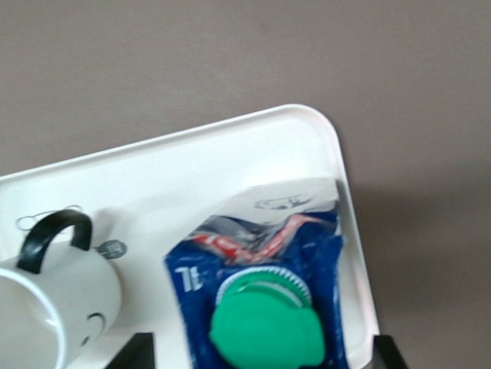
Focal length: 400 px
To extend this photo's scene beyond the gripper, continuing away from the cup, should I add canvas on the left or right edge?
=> right
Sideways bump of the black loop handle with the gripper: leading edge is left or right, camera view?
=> left
